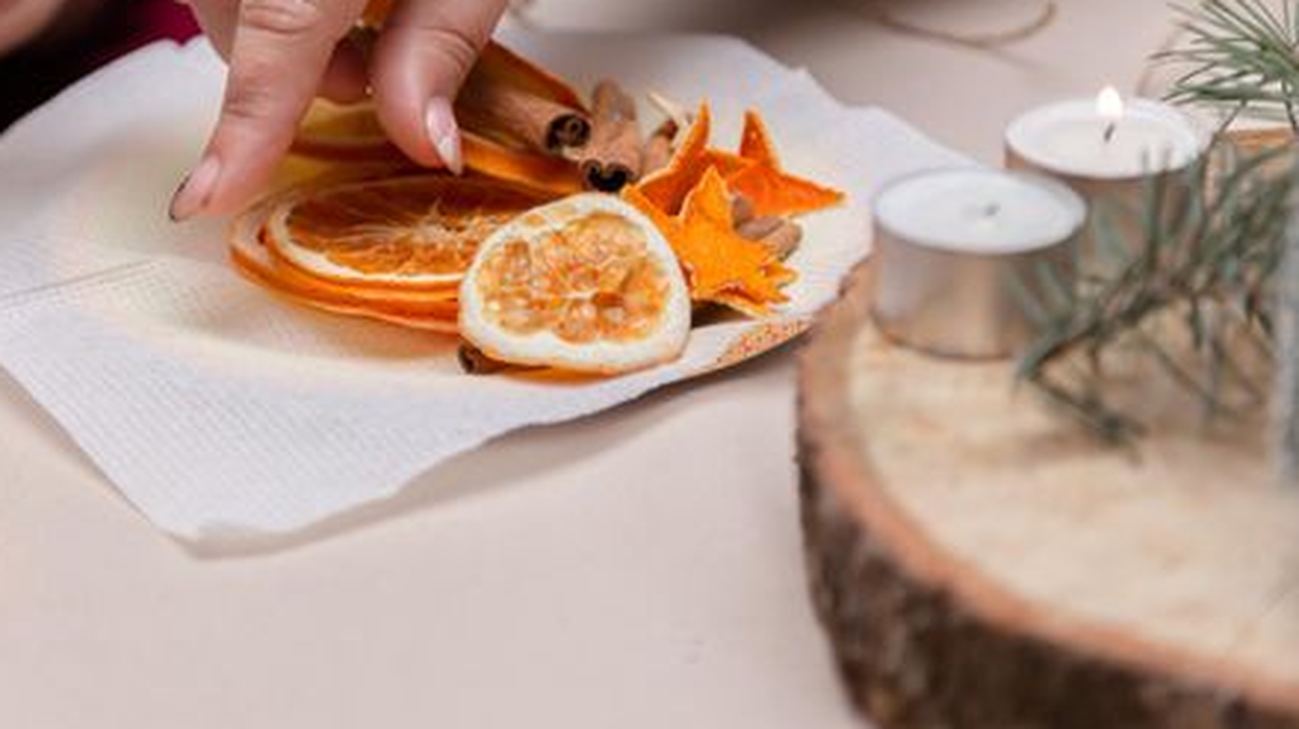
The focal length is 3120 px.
Length of the dried citrus slice on napkin at <391, 228> in centimetres? Format: JSON
Answer: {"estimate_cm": 6.3}
Ignore everything else; how wide is the tea light candle at <966, 255> in centimetres? Format: JSON
Answer: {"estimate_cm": 3.8}
Estimate the camera's range to the tea light candle at <966, 255>. Give it in centimetres. Format: JSON
Answer: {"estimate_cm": 58.1}
